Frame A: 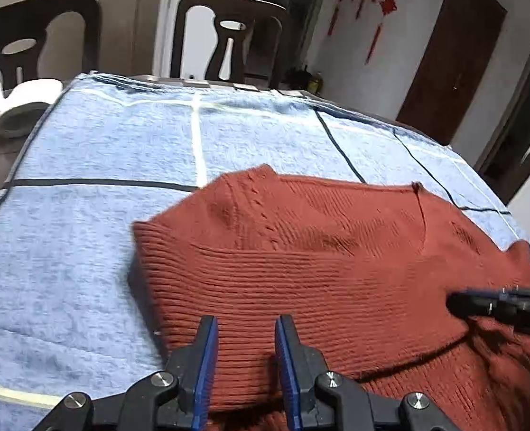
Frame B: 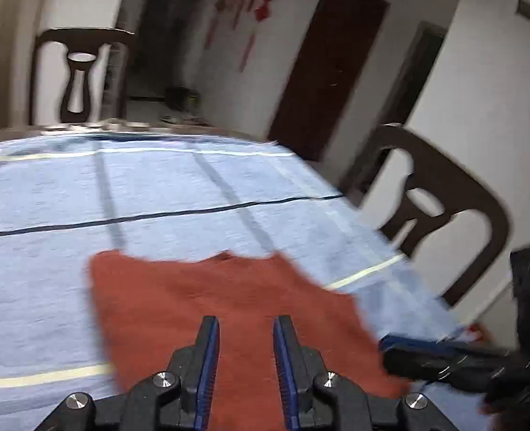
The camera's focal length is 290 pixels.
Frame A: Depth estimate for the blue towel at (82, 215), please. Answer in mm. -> 167 mm
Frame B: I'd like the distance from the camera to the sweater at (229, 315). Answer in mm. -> 217 mm
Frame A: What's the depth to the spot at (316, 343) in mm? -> 135 mm
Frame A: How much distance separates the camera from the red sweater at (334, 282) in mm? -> 168 mm
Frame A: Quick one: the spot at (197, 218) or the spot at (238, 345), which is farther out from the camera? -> the spot at (197, 218)
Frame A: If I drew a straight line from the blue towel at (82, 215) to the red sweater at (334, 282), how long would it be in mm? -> 167 mm
